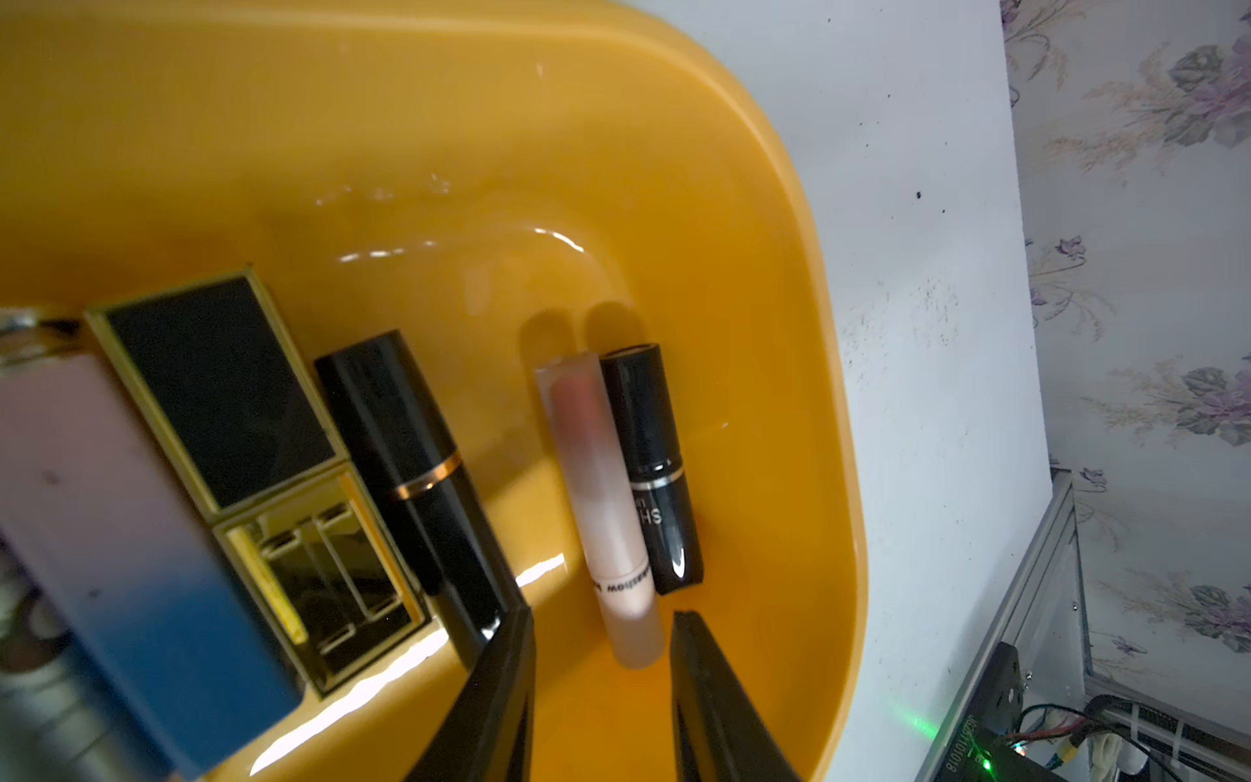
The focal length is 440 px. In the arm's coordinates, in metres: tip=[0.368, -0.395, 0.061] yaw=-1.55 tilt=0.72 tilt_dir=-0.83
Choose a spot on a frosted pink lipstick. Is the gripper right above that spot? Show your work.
Frosted pink lipstick: pixel (600, 487)
Going straight down, the gripper lands at: (535, 562)
Offset right in the picture ≈ 0.013 m
Offset up in the picture ≈ 0.022 m
Picture right, in the arm's axes = (cos(yaw), sin(yaw)) = (cos(-1.55), sin(-1.55)) = (0.021, -1.000)
Picture up, in the arm's axes = (-sin(yaw), cos(yaw)) = (1.000, 0.021)
Move = offset right * picture right + offset up * picture up = 0.013 * (0.021, -1.000) + 0.022 * (1.000, 0.021) = (0.022, -0.013) m
Target = tip + move = (0.368, -0.395) + (0.022, -0.013) = (0.390, -0.408) m
Distance to move = sqrt(0.022^2 + (-0.013)^2) = 0.026 m
Lined up (within 0.02 m)? 0.026 >= 0.02, so no
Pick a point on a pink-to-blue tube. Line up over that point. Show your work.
Pink-to-blue tube: pixel (101, 515)
Going straight down, the gripper lands at: (535, 562)
Offset right in the picture ≈ -0.083 m
Offset up in the picture ≈ 0.031 m
Picture right, in the arm's axes = (cos(yaw), sin(yaw)) = (cos(-1.55), sin(-1.55)) = (0.021, -1.000)
Picture up, in the arm's axes = (-sin(yaw), cos(yaw)) = (1.000, 0.021)
Move = offset right * picture right + offset up * picture up = -0.083 * (0.021, -1.000) + 0.031 * (1.000, 0.021) = (0.029, 0.084) m
Target = tip + move = (0.368, -0.395) + (0.029, 0.084) = (0.397, -0.311) m
Distance to move = sqrt(0.029^2 + 0.084^2) = 0.089 m
Lined up already (within 0.02 m)? 0.089 >= 0.02, so no
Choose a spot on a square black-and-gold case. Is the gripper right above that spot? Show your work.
Square black-and-gold case: pixel (223, 386)
Going straight down, the gripper lands at: (535, 562)
Offset right in the picture ≈ -0.068 m
Offset up in the picture ≈ 0.050 m
Picture right, in the arm's axes = (cos(yaw), sin(yaw)) = (cos(-1.55), sin(-1.55)) = (0.021, -1.000)
Picture up, in the arm's axes = (-sin(yaw), cos(yaw)) = (1.000, 0.021)
Move = offset right * picture right + offset up * picture up = -0.068 * (0.021, -1.000) + 0.050 * (1.000, 0.021) = (0.049, 0.069) m
Target = tip + move = (0.368, -0.395) + (0.049, 0.069) = (0.417, -0.326) m
Distance to move = sqrt(0.049^2 + 0.069^2) = 0.085 m
Lined up (within 0.02 m)? 0.085 >= 0.02, so no
